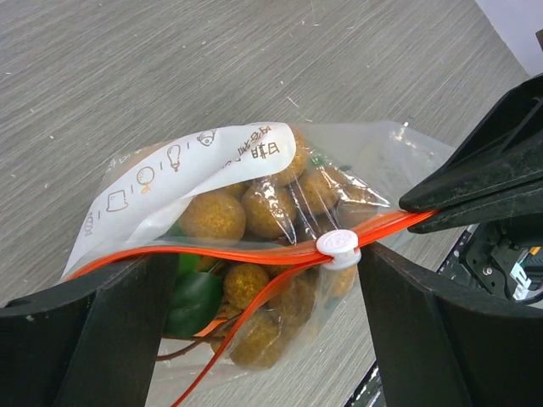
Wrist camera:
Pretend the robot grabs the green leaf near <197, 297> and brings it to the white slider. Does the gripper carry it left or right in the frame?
right
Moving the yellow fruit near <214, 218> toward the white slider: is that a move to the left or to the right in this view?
right
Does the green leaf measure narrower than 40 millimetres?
yes
